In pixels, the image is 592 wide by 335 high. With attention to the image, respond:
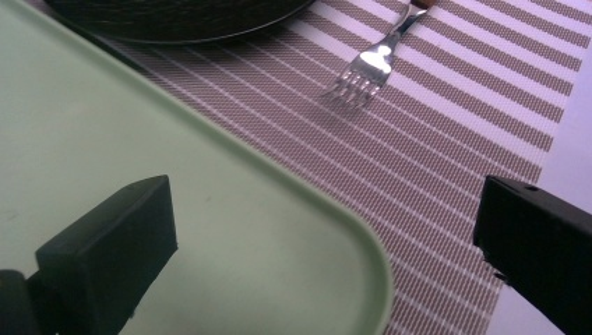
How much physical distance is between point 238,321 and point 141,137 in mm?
104

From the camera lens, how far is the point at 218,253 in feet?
0.456

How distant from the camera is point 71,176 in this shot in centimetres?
15.1

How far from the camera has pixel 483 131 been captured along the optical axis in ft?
0.563

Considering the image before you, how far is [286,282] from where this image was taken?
135 mm

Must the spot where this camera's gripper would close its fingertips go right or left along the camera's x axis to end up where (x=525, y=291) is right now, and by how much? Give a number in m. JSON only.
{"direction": "right", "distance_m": 0.049}

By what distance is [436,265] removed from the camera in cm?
14.3

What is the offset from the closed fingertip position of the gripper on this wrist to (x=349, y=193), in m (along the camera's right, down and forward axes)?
(0.019, 0.007, 0.042)

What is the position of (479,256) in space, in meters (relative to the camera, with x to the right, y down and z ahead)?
(0.089, 0.043, 0.146)

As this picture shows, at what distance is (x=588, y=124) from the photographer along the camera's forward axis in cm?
17.7

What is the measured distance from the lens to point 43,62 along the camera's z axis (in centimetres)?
17.5

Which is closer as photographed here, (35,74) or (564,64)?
(35,74)

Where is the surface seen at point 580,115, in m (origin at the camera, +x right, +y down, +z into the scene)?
(0.169, -0.031, 0.179)

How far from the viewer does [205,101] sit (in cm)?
17.1

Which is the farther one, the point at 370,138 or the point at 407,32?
the point at 407,32

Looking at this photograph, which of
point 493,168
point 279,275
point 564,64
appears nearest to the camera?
point 279,275

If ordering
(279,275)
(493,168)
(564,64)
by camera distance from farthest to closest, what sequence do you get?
1. (564,64)
2. (493,168)
3. (279,275)

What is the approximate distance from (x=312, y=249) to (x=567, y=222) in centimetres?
9.5

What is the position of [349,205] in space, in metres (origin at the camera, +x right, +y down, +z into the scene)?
(0.027, 0.019, 0.152)

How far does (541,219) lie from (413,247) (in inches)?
3.14

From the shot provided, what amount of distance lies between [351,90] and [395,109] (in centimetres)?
2.8

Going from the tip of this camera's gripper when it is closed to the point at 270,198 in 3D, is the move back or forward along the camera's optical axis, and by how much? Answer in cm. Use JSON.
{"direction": "forward", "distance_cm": 3.6}

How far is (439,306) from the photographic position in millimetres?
137

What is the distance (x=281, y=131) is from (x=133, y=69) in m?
0.096

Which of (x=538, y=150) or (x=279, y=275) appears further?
(x=538, y=150)

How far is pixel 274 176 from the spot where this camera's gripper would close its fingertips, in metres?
0.041
